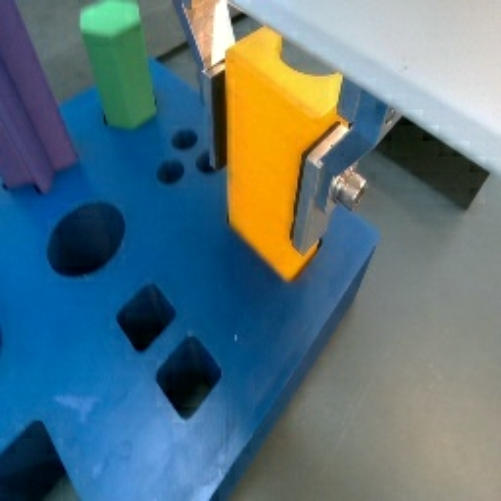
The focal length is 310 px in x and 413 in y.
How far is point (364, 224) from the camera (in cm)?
17.5
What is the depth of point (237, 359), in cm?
13.6
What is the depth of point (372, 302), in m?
0.209
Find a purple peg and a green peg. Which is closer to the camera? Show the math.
Purple peg: at (28, 108), depth: about 16.2 cm
Green peg: at (116, 61), depth: about 18.6 cm
Depths: 16.2 < 18.6
Answer: purple peg
